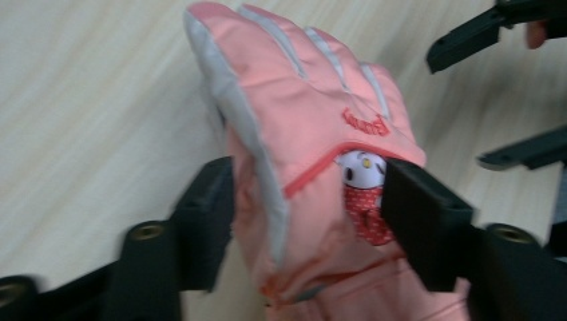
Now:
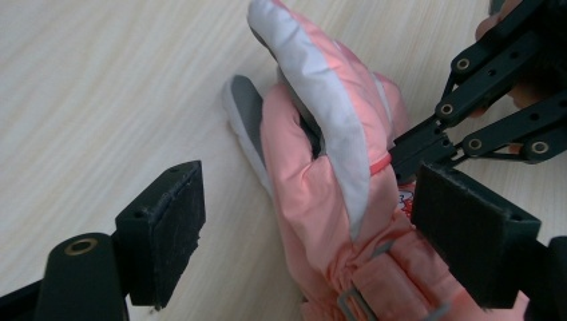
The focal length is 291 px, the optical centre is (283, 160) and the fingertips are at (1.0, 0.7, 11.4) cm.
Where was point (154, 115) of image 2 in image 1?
[123, 108]
